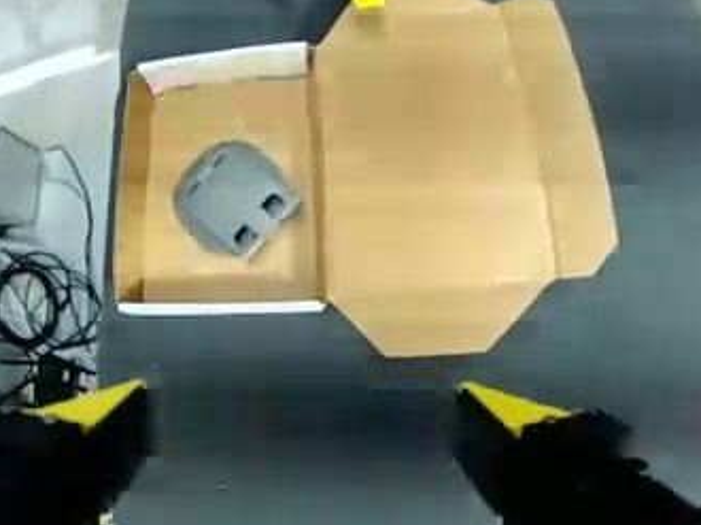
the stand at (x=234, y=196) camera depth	32 centimetres
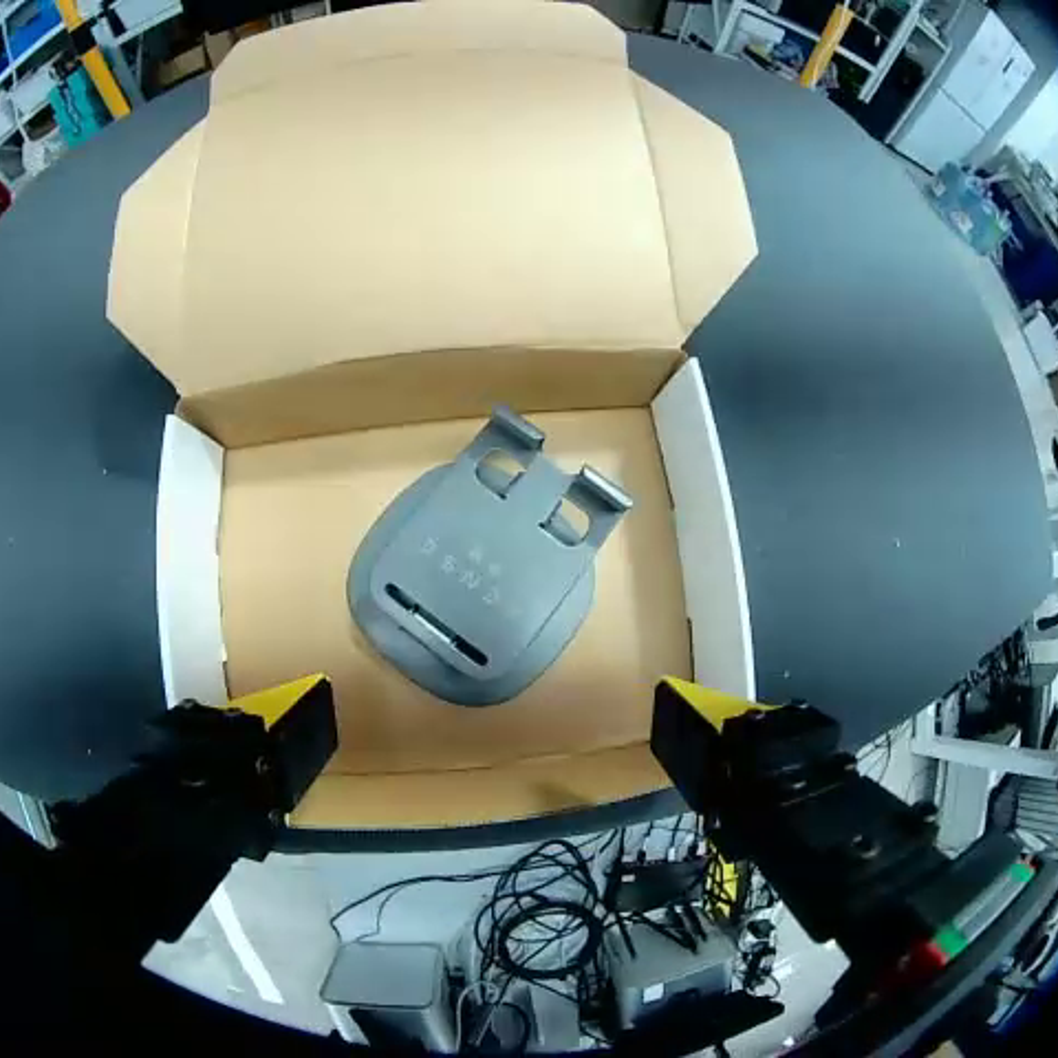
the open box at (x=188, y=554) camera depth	15 centimetres
